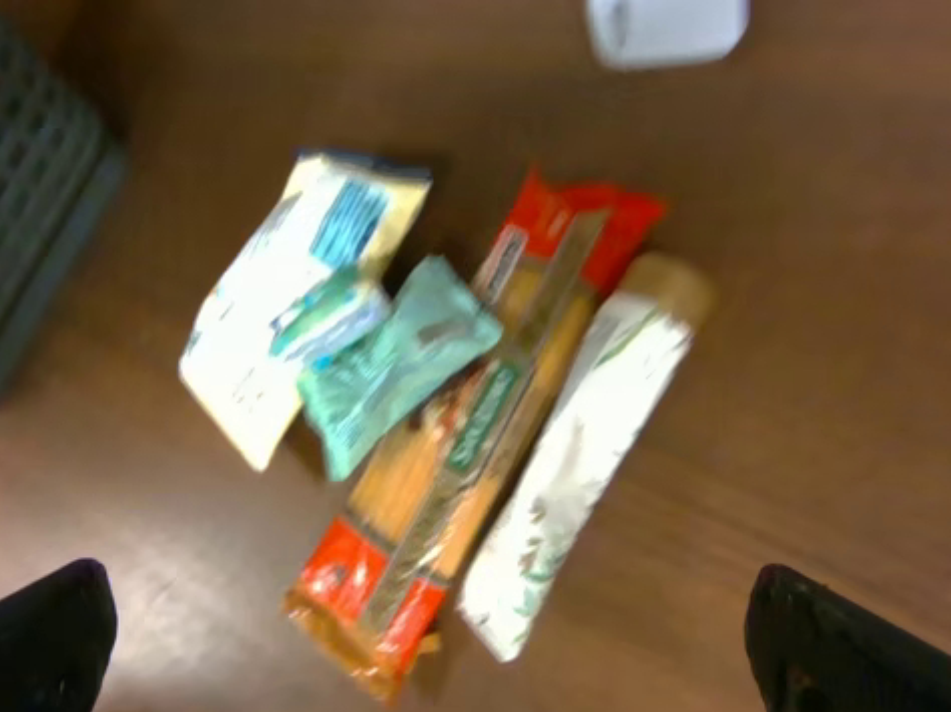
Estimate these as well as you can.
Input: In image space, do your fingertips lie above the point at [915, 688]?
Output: yes
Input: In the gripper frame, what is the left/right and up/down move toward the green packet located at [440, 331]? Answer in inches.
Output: 0.2 inches right, then 2.5 inches down
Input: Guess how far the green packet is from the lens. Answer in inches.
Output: 14.1 inches
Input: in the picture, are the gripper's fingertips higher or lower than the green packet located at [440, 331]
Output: lower
